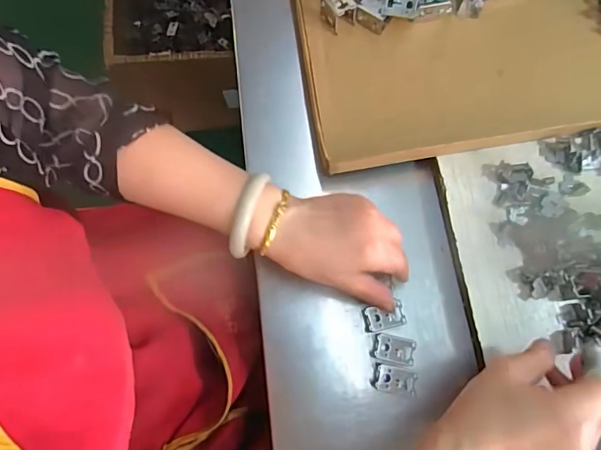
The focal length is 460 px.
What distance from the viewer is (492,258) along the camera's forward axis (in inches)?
16.50

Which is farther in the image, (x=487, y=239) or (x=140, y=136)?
(x=487, y=239)

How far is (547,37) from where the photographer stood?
1.540ft

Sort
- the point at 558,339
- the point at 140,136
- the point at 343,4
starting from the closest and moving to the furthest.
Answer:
1. the point at 140,136
2. the point at 558,339
3. the point at 343,4

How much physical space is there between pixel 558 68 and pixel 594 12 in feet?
0.206

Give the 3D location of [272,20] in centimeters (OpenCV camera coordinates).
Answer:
(-6.9, -49.8, 112.8)

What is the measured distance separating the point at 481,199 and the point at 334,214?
0.523ft

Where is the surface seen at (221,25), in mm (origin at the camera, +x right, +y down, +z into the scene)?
(-184, -465, 1080)

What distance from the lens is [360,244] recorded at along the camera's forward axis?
13.62 inches

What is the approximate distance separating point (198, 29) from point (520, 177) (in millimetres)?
869

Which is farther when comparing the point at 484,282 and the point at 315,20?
the point at 315,20

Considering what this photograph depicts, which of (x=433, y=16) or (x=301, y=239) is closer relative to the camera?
(x=301, y=239)

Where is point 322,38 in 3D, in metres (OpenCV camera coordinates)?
(0.022, -0.187, 0.462)

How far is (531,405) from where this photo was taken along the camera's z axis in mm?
307

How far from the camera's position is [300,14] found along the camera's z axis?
1.537 ft

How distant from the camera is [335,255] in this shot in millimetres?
351

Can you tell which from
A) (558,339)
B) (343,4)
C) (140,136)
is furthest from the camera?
(343,4)

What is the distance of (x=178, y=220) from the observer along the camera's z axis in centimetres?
47.3

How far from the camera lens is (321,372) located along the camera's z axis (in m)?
0.433

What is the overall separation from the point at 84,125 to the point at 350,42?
27.3 cm

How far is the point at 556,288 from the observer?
39.9 cm

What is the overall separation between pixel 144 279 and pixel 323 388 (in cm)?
19.1

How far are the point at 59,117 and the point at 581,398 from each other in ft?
1.329
